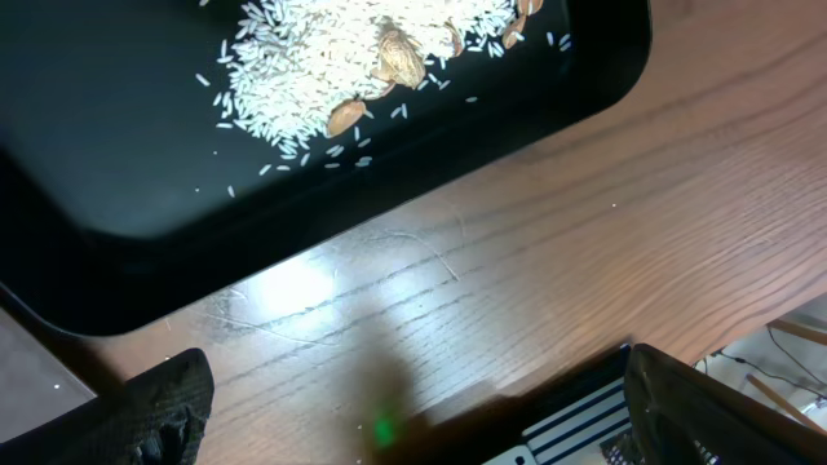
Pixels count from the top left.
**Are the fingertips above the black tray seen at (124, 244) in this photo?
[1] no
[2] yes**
[1] no

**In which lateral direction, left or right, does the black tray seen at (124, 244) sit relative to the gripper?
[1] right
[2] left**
[2] left

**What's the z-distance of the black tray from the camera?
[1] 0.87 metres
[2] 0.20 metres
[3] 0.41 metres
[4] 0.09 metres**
[2] 0.20 metres

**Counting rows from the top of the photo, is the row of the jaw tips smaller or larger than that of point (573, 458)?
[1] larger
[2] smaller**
[2] smaller

